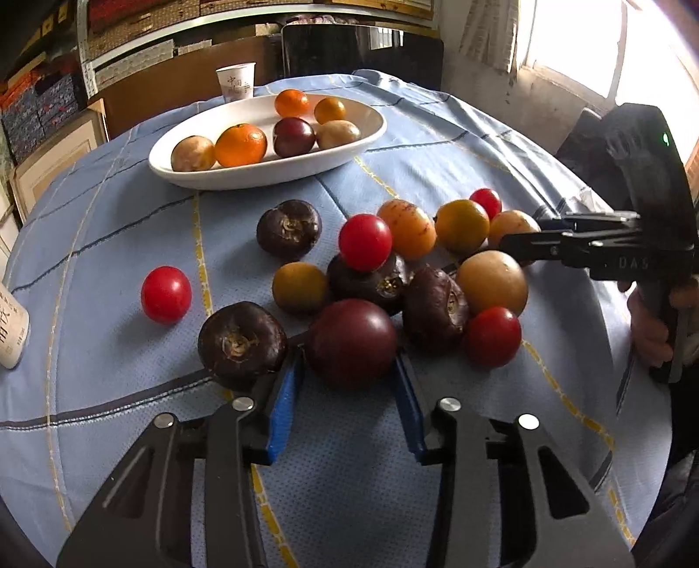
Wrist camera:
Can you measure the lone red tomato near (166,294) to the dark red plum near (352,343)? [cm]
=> 10.0 cm
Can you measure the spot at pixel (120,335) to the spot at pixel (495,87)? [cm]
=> 177.6 cm
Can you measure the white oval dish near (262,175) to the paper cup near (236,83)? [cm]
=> 35.2 cm
